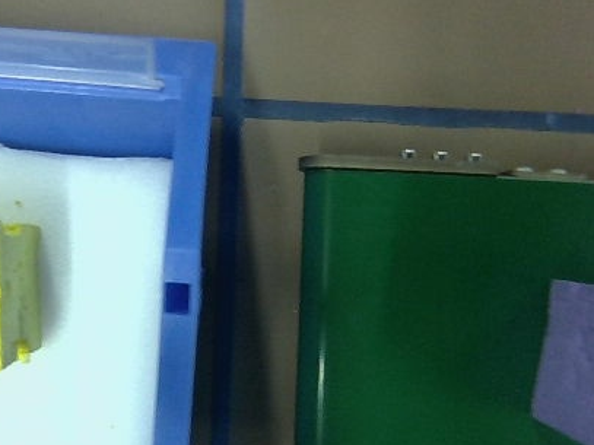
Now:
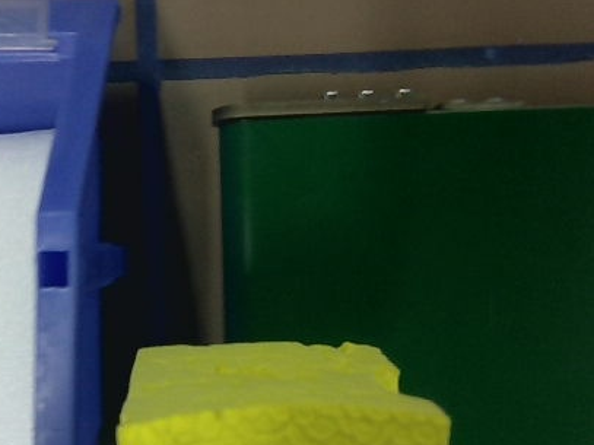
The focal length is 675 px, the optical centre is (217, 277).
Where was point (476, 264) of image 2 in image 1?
[529, 318]
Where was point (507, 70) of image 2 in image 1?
[565, 136]
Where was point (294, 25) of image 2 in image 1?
[371, 78]
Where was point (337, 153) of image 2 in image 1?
[412, 207]
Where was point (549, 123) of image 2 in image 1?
out of view
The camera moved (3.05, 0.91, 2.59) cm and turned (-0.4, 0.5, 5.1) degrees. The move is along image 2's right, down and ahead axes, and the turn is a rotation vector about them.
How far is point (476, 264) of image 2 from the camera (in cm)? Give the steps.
Same point in image 1: (529, 318)
Lens distortion: small
With the camera's turn undone = (529, 318) rotated by (0.4, -0.5, -5.1) degrees = (524, 286)
Parallax in x = 524 - 476 = 48 px
Pixels from centre = 524 - 217 = 307 px
Depth = (focal length * move right - pixels from centre * move ahead) / parallax = (675 * 3.05 - 307 * 2.59) / 48 = (2058.75 - 795.13) / 48 = 1263.62 / 48 = 26.3 cm
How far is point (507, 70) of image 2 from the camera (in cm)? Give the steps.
Same point in image 1: (565, 136)
Lens distortion: small
With the camera's turn undone = (565, 136) rotated by (0.4, -0.5, -5.1) degrees = (544, 102)
Parallax in x = 544 - 507 = 37 px
Pixels from centre = 544 - 217 = 327 px
Depth = (focal length * move right - pixels from centre * move ahead) / parallax = (675 * 3.05 - 327 * 2.59) / 37 = (2058.75 - 846.93) / 37 = 1211.82 / 37 = 32.8 cm
